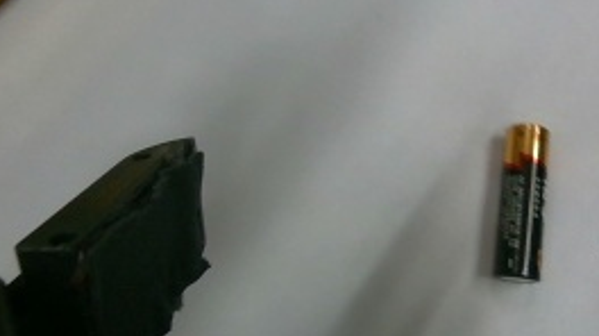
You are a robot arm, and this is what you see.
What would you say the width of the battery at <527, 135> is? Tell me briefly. Looks like 1.4 cm.
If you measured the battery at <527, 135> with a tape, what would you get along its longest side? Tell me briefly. Roughly 4.9 cm.
